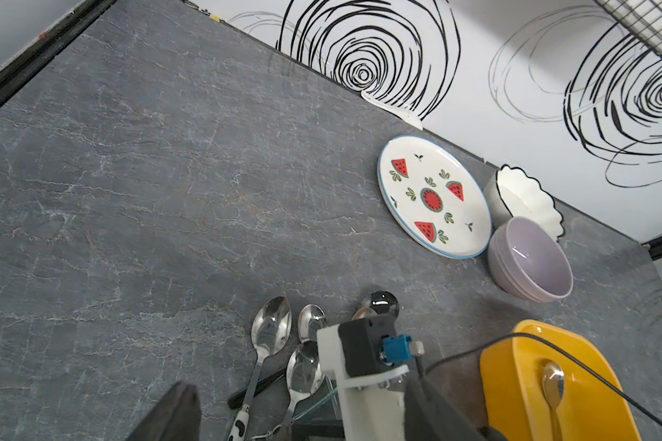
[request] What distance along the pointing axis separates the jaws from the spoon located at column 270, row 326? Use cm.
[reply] 20.0
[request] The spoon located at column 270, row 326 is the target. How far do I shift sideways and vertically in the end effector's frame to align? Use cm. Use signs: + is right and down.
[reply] [-3.0, 18.4]
